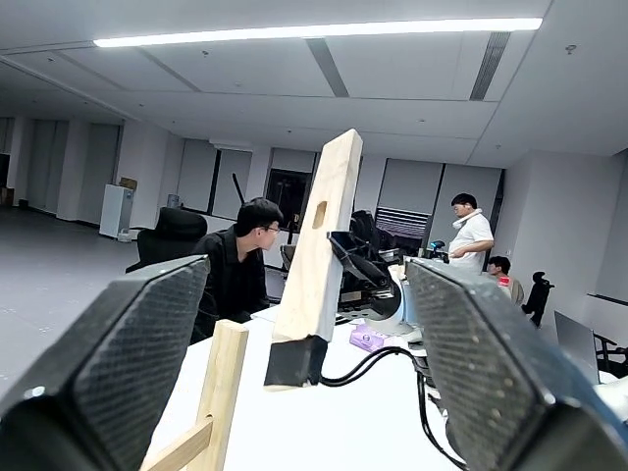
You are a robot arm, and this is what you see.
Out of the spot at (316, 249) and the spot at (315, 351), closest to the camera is the spot at (315, 351).
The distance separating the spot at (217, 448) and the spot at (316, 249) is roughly twenty-four centimetres.
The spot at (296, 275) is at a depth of twenty-eight centimetres.
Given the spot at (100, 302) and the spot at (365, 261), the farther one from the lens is the spot at (365, 261).
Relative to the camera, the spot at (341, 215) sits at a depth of twenty-nine centimetres.
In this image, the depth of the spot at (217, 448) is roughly thirty-one centimetres.
